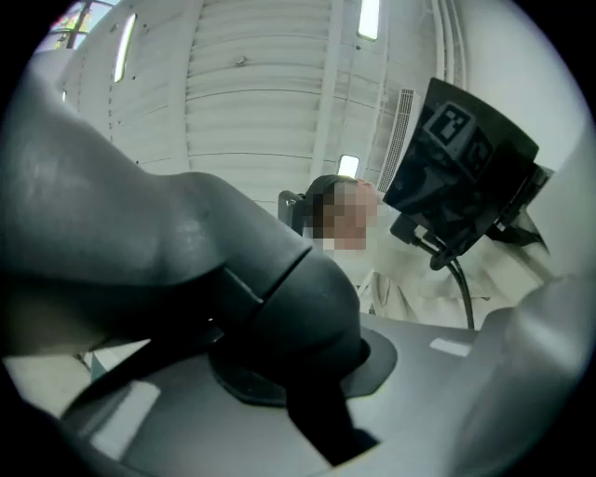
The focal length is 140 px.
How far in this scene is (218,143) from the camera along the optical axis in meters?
1.32

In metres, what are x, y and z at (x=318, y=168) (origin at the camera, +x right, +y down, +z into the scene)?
(0.218, -0.708, 1.361)

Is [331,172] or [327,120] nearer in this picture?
[327,120]

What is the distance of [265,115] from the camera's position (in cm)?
116.5

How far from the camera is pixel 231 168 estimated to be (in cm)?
149.1

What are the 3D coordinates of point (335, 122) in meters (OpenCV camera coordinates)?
(0.406, -1.195, 1.207)

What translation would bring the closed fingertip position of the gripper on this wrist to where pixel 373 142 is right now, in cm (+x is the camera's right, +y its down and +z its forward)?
(84.7, -110.4, 116.5)

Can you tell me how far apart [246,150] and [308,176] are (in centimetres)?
76.8

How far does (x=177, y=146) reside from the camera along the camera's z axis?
1191 millimetres

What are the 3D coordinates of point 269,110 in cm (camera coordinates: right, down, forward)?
(-27.8, -128.9, 113.7)

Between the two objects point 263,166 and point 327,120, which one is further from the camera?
point 263,166

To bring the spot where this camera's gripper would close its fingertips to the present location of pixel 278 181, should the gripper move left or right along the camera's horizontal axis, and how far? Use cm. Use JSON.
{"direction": "left", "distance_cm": 22.0}

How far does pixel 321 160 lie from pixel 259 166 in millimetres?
704

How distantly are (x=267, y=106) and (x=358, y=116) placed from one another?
955mm

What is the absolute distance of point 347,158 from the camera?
114.6 cm

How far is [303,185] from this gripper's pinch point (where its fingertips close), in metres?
1.64

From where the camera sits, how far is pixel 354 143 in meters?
1.31

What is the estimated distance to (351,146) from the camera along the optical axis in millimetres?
1341

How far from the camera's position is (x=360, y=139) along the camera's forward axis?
50.55 inches

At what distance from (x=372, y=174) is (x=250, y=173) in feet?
4.76

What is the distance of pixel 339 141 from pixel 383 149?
528 millimetres

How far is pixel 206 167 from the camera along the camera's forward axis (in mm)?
1466

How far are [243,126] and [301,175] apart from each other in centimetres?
84.6
